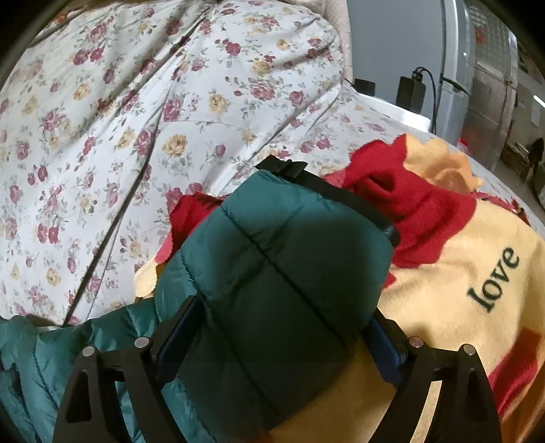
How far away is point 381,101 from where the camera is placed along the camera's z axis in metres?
0.311

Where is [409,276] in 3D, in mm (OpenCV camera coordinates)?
(84, 22, 110)

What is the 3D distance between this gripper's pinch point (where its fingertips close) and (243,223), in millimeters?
52

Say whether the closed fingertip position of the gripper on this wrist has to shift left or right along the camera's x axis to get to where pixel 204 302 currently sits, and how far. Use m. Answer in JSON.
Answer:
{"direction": "left", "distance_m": 0.043}

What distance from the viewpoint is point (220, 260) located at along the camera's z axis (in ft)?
0.416

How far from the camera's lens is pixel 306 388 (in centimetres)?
8.3

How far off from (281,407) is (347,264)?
3.12 inches

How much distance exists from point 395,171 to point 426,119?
31.7 cm

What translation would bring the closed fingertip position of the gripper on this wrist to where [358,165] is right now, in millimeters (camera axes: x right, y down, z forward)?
(58, -89, 3)

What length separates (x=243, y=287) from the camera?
11.1 cm

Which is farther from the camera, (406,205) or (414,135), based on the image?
(414,135)

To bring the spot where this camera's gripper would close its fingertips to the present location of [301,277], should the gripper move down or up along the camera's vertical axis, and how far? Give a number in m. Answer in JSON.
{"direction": "up", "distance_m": 0.019}

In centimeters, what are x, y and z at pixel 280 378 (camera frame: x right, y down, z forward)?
(0.3, 6.5, 8.5)

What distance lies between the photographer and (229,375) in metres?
0.091

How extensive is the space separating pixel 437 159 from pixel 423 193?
75mm

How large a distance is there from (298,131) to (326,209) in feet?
0.598

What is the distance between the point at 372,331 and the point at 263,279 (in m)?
0.061

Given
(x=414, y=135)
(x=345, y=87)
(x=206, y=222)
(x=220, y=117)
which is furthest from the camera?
(x=345, y=87)

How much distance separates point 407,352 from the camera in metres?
0.062

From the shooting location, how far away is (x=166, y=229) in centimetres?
20.0

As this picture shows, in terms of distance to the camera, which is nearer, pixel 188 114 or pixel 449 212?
pixel 449 212

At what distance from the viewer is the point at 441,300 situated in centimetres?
9.5

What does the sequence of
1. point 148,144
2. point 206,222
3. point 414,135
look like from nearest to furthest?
point 206,222
point 148,144
point 414,135

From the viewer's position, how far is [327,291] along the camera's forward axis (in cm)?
9.5

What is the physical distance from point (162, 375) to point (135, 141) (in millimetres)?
216

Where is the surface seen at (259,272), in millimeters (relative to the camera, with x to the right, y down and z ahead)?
(-8, 17, 111)

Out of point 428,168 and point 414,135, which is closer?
point 428,168
